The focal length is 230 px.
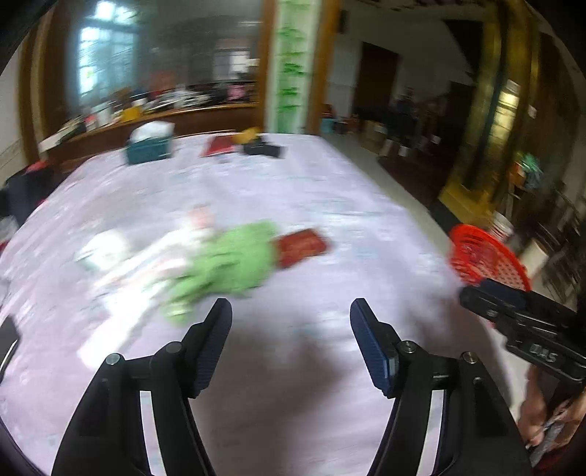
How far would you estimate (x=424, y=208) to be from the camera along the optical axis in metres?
2.061

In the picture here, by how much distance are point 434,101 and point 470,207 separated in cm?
175.7

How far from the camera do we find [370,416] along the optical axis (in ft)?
0.456

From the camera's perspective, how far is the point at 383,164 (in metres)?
2.810

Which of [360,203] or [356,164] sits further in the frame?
[356,164]

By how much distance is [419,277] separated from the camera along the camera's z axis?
0.262 metres

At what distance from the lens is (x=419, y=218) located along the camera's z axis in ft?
6.234

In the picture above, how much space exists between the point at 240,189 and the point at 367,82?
4802 millimetres

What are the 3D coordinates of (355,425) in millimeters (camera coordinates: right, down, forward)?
(53, 148, 134)

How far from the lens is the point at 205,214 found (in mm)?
207

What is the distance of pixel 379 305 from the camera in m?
0.231

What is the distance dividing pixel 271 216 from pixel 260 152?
0.279m

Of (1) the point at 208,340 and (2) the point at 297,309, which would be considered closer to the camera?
(1) the point at 208,340

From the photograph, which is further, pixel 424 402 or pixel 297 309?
pixel 297 309

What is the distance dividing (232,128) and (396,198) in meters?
1.874

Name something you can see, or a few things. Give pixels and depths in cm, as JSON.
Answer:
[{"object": "red packet", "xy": [302, 246], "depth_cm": 25.6}, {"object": "crumpled green wrapper", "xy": [234, 262], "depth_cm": 20.6}, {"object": "red booklet", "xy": [220, 147], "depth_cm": 54.2}, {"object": "cluttered wooden counter", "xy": [165, 114], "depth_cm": 69.2}, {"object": "table", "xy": [330, 190], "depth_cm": 42.3}, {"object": "teal tissue box", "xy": [148, 150], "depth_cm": 47.2}]

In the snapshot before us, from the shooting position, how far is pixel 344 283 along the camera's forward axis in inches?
9.99

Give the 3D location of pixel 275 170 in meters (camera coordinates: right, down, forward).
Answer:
(-0.034, -0.161, 0.477)
